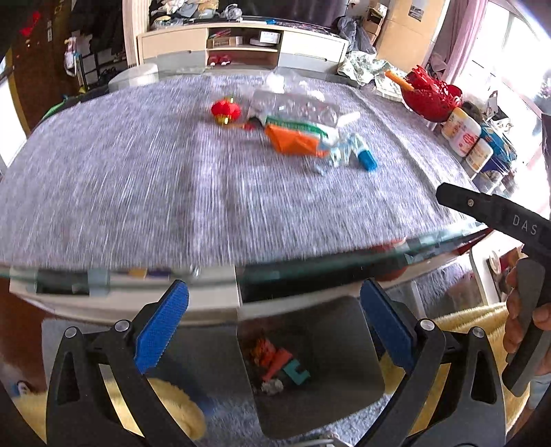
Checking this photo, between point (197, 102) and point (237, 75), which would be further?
point (237, 75)

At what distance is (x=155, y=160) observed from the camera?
19.1cm

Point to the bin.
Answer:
(344,361)

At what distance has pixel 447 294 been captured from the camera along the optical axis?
22.51 inches

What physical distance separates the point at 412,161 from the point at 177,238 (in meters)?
0.33

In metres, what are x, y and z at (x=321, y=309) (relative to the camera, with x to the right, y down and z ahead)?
(0.066, 0.129, 0.288)

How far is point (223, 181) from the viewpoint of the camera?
0.613 ft

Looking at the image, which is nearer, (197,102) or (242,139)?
(242,139)

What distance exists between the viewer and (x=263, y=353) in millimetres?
405

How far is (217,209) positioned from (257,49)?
151.4 centimetres

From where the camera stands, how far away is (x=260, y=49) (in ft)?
3.65

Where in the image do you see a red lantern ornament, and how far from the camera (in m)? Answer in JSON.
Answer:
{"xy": [226, 111], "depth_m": 0.220}

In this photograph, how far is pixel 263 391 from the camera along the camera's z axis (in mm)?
351

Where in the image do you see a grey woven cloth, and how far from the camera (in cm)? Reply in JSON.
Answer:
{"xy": [138, 193], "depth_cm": 16.5}

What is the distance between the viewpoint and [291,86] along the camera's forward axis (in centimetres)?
28.0

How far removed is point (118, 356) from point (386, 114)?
1.673 ft

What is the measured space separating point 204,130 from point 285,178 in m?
0.12

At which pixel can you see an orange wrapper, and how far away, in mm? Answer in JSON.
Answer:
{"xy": [293, 139], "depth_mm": 212}

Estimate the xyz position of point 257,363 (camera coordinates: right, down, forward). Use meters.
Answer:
(-0.041, 0.314, 0.392)

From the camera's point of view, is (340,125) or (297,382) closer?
(340,125)

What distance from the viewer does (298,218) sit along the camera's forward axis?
0.17 m
